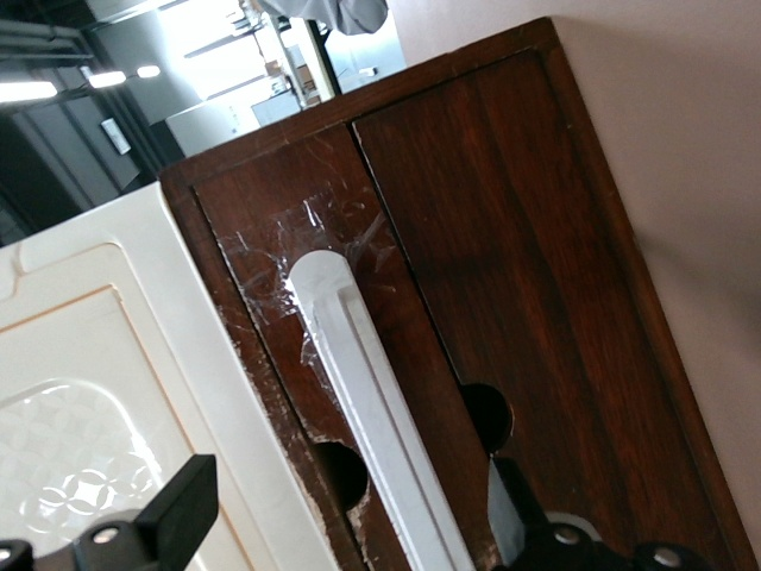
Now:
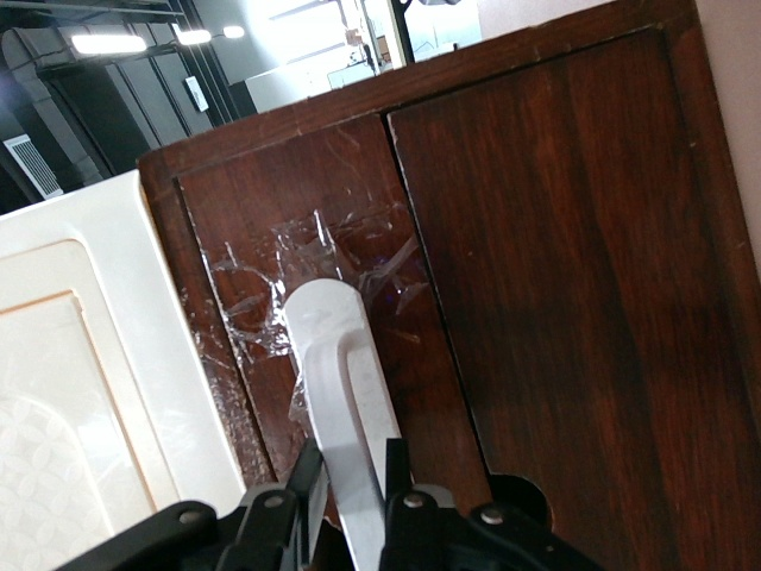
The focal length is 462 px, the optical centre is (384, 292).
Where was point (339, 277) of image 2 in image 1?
[329, 248]
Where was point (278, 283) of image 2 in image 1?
[282, 259]
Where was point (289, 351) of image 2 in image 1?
[296, 310]
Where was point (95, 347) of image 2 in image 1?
[135, 330]
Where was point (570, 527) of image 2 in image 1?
[526, 419]
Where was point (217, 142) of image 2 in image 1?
[222, 154]
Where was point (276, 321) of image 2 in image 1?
[284, 288]
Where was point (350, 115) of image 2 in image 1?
[324, 126]
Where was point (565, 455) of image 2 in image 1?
[514, 362]
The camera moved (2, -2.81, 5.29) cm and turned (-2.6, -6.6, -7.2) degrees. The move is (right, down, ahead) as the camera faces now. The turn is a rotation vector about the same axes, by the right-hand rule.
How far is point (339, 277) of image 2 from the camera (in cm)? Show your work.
Same point in image 1: (329, 248)
Lens distortion: small
With the camera's turn undone = (329, 248) rotated by (2.6, 6.6, 7.2) degrees = (389, 224)
Disparity in y = 224 − 277 = -53 px
Pixels from centre = 224 − 292 = -68 px
Depth = (focal length × move down − pixels from centre × move ahead) ÷ disparity = (462 × (-2.81) − (-68) × 5.29) ÷ (-53) = (-1298.22 − (-359.72)) ÷ (-53) = -938.5 ÷ (-53) = 17.7 cm
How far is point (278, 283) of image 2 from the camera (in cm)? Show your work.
Same point in image 1: (282, 259)
Lens distortion: small
With the camera's turn undone = (282, 259) rotated by (2.6, 6.6, 7.2) degrees = (342, 230)
Disparity in x = 342 − 278 = 64 px
Pixels from centre = 342 − 384 = -42 px
Depth = (focal length × move right − pixels from centre × move ahead) ÷ disparity = (462 × 2 − (-42) × 5.29) ÷ 64 = (924 − (-222.18)) ÷ 64 = 1146.18 ÷ 64 = 17.9 cm
